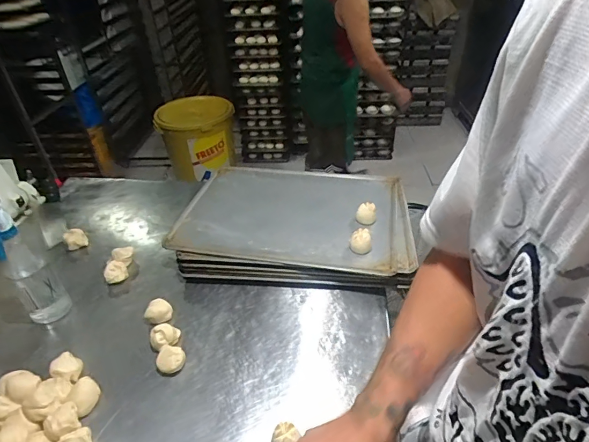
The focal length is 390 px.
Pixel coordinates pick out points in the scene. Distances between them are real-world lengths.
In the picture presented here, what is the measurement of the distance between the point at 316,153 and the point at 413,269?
53.22 inches

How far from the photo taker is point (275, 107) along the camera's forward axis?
2499mm

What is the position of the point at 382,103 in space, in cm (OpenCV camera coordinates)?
(55.4, -74.1, 249.1)

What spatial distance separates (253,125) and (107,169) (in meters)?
0.96

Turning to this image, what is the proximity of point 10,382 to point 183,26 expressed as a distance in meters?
2.26

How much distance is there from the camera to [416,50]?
2.48 m

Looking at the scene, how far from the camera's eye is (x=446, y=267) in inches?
16.75

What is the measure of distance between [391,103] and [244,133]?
97.3 cm

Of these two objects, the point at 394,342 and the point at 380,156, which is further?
the point at 380,156

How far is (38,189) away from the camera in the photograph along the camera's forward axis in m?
1.05

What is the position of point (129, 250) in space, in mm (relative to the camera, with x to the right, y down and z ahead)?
(-345, 62, 823)

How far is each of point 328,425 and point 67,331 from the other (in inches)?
19.87

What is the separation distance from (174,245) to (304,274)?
262 millimetres

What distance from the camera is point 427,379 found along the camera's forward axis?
410mm

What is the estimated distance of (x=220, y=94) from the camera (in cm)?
237.1

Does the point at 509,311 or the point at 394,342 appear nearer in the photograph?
the point at 509,311

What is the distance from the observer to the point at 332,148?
202.3 centimetres

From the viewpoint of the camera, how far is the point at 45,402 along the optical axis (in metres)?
0.55

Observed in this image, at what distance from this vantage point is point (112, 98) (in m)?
2.59

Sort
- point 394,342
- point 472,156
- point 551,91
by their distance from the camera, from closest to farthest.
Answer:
point 551,91, point 472,156, point 394,342

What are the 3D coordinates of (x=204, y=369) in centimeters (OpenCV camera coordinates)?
(-14.4, 23.8, 63.1)

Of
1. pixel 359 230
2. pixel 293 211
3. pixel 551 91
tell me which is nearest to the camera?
pixel 551 91

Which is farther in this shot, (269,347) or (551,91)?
(269,347)
